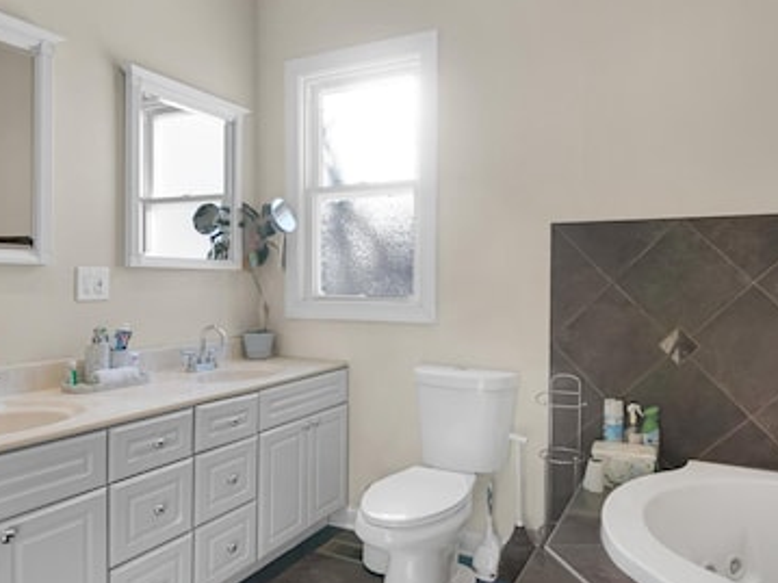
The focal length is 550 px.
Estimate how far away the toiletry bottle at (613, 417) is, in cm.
202.9
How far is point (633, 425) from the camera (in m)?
2.029
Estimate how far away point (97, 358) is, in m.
2.012
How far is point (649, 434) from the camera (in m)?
1.996
